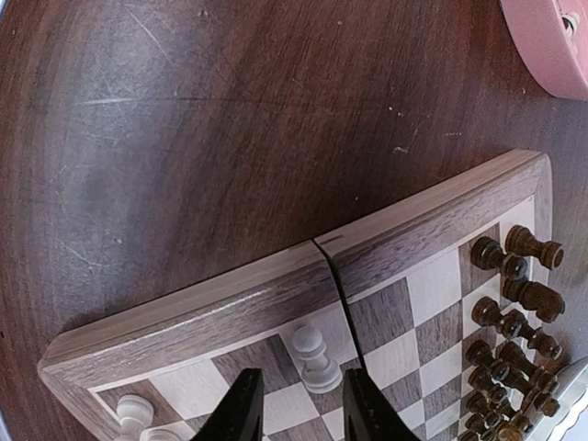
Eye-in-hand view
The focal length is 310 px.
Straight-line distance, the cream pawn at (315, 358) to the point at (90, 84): 142 mm.
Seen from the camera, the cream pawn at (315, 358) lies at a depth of 116 mm.
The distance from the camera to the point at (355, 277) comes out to 117 mm.
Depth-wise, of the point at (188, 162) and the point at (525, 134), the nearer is the point at (188, 162).
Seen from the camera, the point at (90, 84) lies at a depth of 97 mm.
